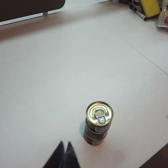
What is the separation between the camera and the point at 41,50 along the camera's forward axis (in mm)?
585

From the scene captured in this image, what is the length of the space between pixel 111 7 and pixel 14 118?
0.754 meters

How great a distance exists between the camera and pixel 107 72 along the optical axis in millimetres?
538

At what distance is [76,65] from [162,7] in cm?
51.5

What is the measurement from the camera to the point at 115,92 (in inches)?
19.13

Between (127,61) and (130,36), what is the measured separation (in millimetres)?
170

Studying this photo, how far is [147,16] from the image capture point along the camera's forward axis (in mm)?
791

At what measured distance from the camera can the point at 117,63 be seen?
57.4cm

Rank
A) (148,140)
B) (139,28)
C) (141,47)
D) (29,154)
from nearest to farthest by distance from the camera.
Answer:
(29,154) < (148,140) < (141,47) < (139,28)

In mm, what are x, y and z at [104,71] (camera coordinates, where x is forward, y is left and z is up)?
(542, -68, 44)

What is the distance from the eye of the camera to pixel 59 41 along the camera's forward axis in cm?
63.0

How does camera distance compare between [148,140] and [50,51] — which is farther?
[50,51]

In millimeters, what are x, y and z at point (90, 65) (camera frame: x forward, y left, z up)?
(556, -23, 66)

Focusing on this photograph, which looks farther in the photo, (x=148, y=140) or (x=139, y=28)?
(x=139, y=28)

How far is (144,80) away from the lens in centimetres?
52.9

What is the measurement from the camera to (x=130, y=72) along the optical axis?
54.8 centimetres

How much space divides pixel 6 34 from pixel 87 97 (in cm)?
43.2
